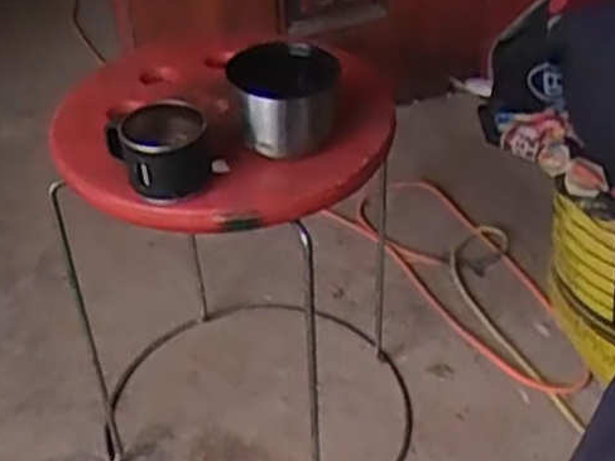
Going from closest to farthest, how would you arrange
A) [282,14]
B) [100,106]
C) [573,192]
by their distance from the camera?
1. [100,106]
2. [573,192]
3. [282,14]

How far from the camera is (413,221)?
4.419 feet

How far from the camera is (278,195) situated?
2.334ft

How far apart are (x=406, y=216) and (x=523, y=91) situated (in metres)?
0.275

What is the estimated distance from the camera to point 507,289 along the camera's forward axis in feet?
4.094

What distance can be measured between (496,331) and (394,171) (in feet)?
2.137

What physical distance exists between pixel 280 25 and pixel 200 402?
76.7 centimetres

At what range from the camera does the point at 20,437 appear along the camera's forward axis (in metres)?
1.089

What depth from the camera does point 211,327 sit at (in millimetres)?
1229

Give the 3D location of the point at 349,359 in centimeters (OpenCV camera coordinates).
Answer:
(5.5, 17.2, 116.1)

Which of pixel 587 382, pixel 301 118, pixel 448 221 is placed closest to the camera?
pixel 301 118

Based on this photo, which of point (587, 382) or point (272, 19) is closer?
point (587, 382)

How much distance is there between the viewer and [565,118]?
37.87 inches

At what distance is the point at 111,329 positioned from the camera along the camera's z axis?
1.266 meters

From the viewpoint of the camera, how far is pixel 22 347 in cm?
120.0

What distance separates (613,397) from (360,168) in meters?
0.278

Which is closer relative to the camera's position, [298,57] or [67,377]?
[298,57]

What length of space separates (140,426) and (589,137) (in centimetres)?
63.3

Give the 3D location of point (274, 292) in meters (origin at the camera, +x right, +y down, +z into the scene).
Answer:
(-0.050, 0.093, 1.309)

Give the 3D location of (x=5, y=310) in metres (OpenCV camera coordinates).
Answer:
(-0.439, 0.116, 1.250)

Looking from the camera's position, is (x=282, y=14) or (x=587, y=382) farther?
(x=282, y=14)

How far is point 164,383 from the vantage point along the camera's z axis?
1.134 meters

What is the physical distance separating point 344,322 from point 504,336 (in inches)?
8.71
